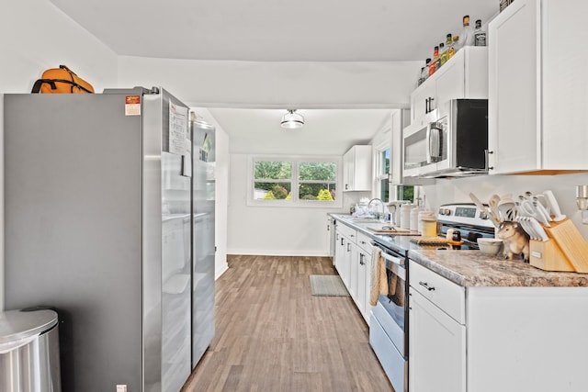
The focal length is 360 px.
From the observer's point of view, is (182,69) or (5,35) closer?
(5,35)

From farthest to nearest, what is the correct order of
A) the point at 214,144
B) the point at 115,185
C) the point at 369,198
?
the point at 369,198
the point at 214,144
the point at 115,185

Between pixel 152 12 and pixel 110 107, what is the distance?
0.84m

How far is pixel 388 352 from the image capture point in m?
2.33

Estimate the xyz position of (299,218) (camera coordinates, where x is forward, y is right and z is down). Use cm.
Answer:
(714, 12, 44)

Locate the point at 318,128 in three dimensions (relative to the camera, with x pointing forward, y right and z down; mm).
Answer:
(5734, 391, -1076)

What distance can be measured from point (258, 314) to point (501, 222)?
99.6 inches

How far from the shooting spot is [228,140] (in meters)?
6.09

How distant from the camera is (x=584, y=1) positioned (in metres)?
1.40

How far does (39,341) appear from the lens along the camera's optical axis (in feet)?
4.94

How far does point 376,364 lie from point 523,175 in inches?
62.9

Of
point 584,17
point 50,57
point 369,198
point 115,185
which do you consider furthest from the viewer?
point 369,198

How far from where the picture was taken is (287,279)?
16.7 feet

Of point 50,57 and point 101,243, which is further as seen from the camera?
point 50,57

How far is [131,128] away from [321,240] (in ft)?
18.6

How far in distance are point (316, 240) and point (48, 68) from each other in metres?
5.62

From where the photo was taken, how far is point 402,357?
2.02 m

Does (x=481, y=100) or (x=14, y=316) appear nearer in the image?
(x=14, y=316)

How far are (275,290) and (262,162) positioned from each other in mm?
3380

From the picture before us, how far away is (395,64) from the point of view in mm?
3020

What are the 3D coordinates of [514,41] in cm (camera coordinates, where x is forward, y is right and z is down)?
(161, 99, -69)

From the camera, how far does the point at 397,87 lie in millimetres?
3027

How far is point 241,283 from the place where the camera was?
15.9 feet
